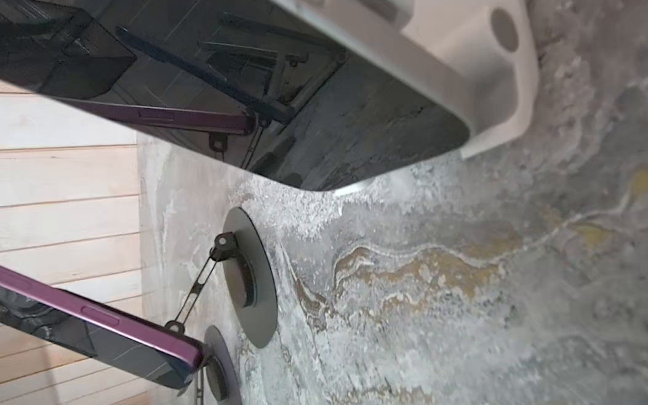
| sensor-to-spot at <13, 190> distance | 50.8 centimetres |
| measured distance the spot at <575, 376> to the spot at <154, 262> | 54.0 centimetres |
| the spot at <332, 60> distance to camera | 6.8 centimetres |
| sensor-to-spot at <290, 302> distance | 22.2 centimetres |
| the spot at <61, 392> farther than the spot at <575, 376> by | 69.6 centimetres |
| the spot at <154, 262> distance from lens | 55.4 centimetres |
